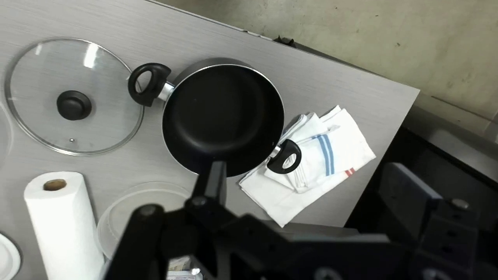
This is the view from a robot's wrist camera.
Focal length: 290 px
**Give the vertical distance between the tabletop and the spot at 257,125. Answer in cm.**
approx. 3.7cm

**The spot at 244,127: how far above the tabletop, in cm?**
approx. 2.0cm

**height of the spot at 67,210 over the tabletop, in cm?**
approx. 10.1cm

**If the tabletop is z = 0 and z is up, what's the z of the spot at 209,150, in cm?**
approx. 1.8cm

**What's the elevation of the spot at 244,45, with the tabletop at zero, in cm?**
approx. 0.0cm

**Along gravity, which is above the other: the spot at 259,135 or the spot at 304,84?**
the spot at 259,135

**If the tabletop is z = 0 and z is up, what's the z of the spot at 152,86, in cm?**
approx. 9.9cm

